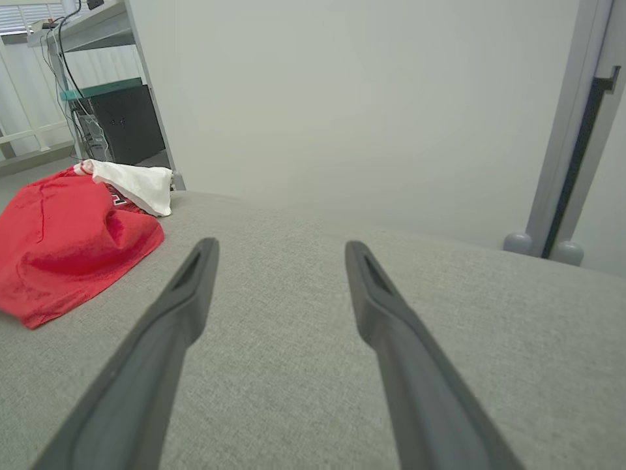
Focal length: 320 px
[request] Can you measure the surface at <110, 139> to the surface at <621, 249>?
[1] 109.0 cm
[2] 218.8 cm
[reply] 2
[request] What's the z-distance of the surface at <110, 139> from the camera?
[1] 178.7 cm
[2] 90.7 cm
[3] 127.3 cm
[reply] 1
[request] Depth-wise, the surface at <584, 131> or the surface at <281, 333>: which comes first?
[1] the surface at <584, 131>
[2] the surface at <281, 333>
[reply] 2
[request] Would you say the surface at <56, 229> sits under 50 cm away from the camera?
[1] No
[2] Yes
[reply] 2
